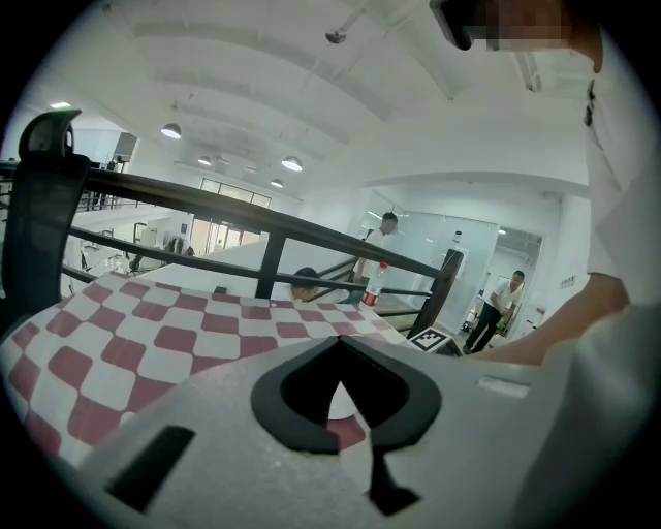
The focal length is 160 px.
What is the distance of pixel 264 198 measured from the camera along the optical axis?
5.857m

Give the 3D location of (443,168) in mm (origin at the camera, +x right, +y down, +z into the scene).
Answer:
(1372, -1200, 1572)

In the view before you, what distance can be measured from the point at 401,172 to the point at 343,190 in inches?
81.11

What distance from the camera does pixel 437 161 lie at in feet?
5.402

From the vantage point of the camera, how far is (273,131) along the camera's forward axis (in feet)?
11.925

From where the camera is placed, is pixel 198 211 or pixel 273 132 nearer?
pixel 198 211

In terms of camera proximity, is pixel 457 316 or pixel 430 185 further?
pixel 430 185

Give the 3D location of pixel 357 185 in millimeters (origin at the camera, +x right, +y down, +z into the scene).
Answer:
(493, -1703, 3189)

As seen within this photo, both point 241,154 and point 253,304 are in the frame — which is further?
point 241,154

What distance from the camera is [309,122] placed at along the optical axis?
10.354 feet

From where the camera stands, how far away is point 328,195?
4.507m

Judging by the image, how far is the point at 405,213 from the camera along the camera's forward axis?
4.475m

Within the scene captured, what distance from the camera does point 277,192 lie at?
5686 mm

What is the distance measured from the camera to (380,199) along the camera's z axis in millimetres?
4106

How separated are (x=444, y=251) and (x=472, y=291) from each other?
1.148m

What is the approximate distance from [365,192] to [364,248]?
10.830ft

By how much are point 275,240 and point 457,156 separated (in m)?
2.299
